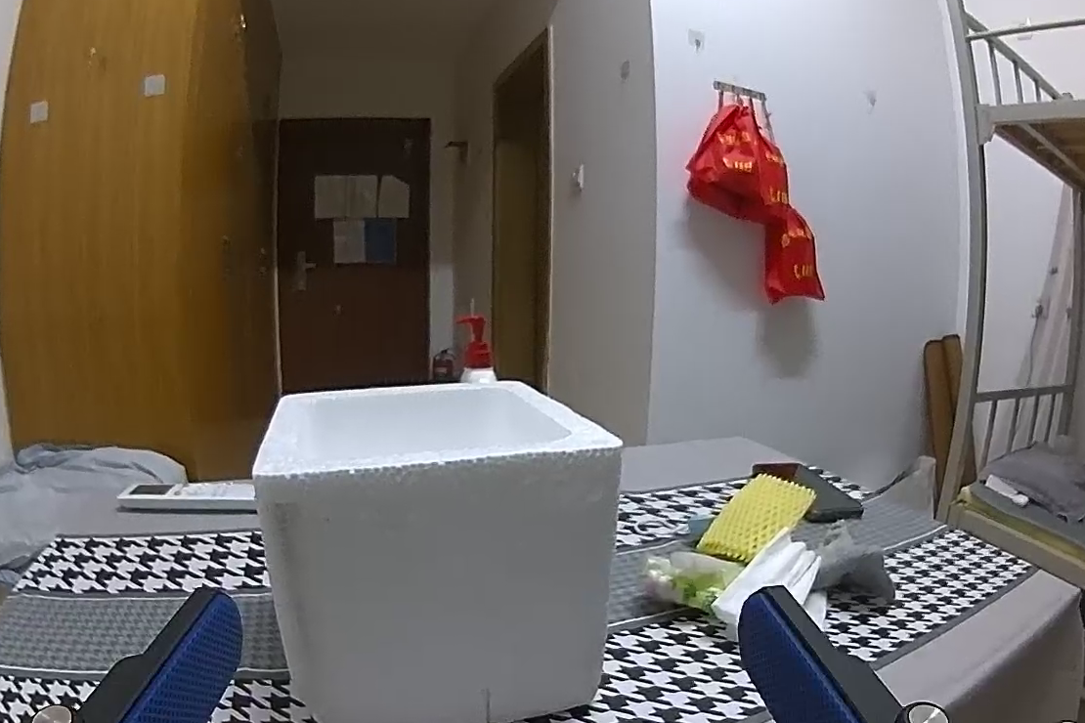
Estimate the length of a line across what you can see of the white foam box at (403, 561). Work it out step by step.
True size ≈ 16.7 cm
Edges: (269, 571), (612, 547)
Size in the image = √((612 − 269)² + (571 − 547)²) = 344 px
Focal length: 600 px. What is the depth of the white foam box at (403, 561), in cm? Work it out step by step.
Depth = focal length × true size ÷ size in the image = 600 × 16.7 ÷ 344 = 29.1 cm
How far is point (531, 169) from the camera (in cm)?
286.8
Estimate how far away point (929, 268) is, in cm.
188.2
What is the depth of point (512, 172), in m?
2.894
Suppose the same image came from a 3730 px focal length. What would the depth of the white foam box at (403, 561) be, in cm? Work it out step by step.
Depth = focal length × true size ÷ size in the image = 3730 × 16.7 ÷ 344 = 181.1 cm
